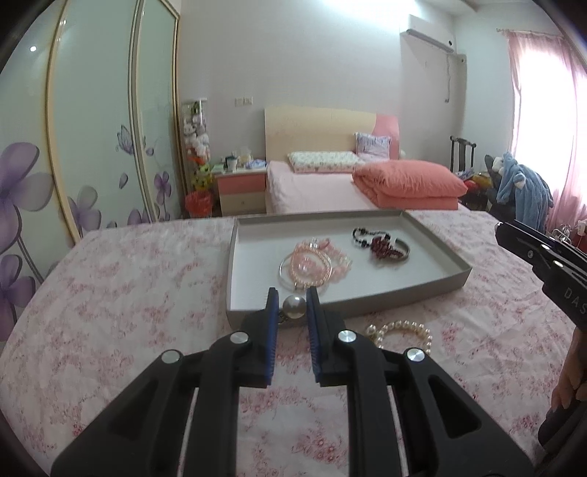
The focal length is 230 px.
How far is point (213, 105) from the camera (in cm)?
183.7
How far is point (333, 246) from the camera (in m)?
0.342
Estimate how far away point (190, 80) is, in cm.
164.5
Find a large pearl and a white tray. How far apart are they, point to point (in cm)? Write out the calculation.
Large pearl: pixel (294, 305), depth ≈ 11.8 cm
White tray: pixel (261, 240), depth ≈ 37.3 cm
Difference across the image ≈ 6.2 cm
Depth difference = 37.3 - 11.8 = 25.5 cm
Distance = √(difference across the image² + depth difference²) = √(6.2² + 25.5²) = 26.2 cm
